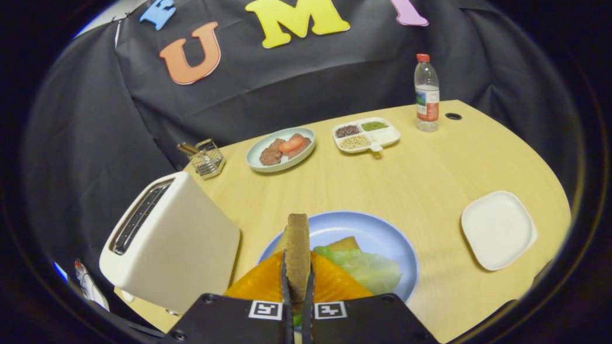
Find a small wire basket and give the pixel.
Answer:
(206, 157)

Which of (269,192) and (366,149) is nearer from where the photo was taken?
(269,192)

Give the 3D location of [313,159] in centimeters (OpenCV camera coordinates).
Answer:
(1.8, -3.4, 45.5)

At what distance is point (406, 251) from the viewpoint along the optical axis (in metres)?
0.179

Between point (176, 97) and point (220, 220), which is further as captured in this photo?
point (176, 97)

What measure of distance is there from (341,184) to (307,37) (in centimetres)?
64.4

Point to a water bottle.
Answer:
[426,93]

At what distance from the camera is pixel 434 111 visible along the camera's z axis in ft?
1.175

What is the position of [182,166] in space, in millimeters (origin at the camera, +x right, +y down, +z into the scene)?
(-677, -35, 874)

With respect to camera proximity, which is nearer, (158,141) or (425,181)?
(425,181)

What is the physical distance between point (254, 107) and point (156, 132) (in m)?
0.562

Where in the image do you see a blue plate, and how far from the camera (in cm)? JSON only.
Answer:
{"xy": [360, 230], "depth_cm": 24.2}

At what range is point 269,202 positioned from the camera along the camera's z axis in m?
0.362

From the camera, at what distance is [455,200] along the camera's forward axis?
0.753 ft

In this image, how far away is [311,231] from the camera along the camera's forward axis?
267 millimetres

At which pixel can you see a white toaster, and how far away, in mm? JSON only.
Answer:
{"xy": [170, 242], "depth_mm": 148}

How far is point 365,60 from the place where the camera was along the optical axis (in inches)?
22.81

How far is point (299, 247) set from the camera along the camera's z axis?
0.389 feet

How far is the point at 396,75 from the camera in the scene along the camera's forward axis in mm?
604

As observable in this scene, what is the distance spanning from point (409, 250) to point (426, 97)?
387mm

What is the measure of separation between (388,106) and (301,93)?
1.206ft

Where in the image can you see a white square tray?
(498, 228)
